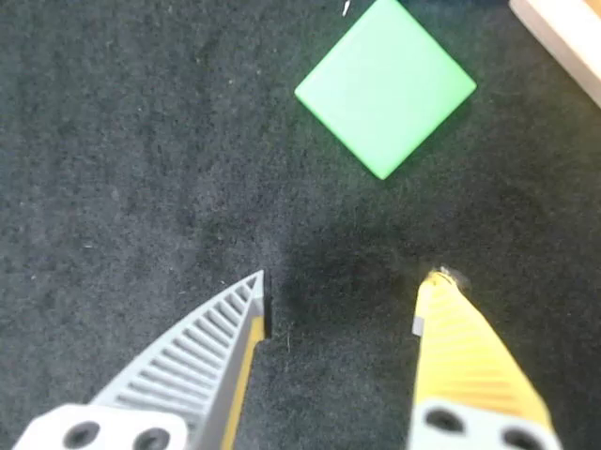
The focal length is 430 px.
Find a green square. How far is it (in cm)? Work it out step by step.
Pixel: (385, 87)
Endpoints: (335, 135), (432, 38)
Size in the image = sqrt((432 - 335)^2 + (135 - 38)^2) = 137 px
True size: about 3.5 cm
Distance = focal length * true size / size in the image = 430 * 3.5 / 137 = 11.0 cm
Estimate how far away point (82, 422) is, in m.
0.071
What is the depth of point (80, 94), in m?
0.128
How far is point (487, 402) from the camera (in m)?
0.079
